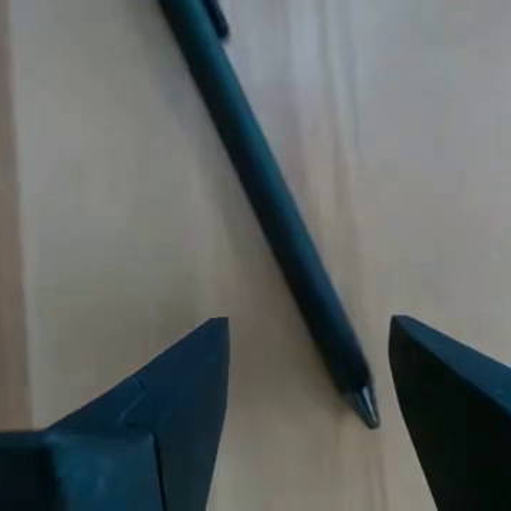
Query: Gripper needs to face the dark pencil. What's the shift across and up/down?
A. right 29 mm; up 70 mm
B. right 29 mm; down 70 mm
C. left 29 mm; up 70 mm
D. left 29 mm; down 70 mm
Result: C. left 29 mm; up 70 mm
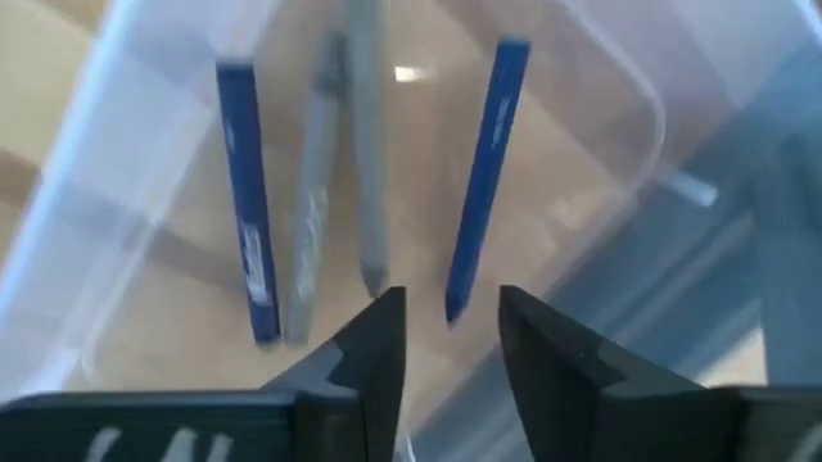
Query: Gripper needs to face the blue crayon at pixel column 511, row 49. What's the shift across and up/down?
A. right 12 mm; up 62 mm
B. right 12 mm; down 62 mm
Result: A. right 12 mm; up 62 mm
